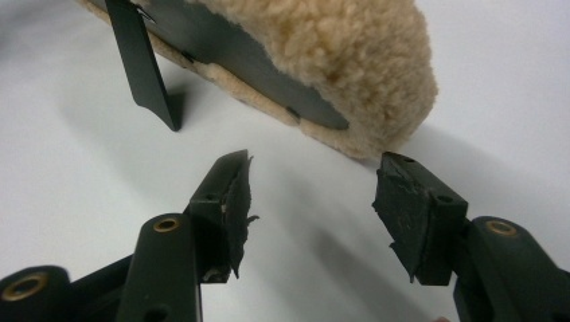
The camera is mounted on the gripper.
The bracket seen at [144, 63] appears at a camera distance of 17.2 cm.
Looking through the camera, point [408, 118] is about 10.1 cm away.
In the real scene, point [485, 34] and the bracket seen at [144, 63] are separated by 21.1 cm, point to point.
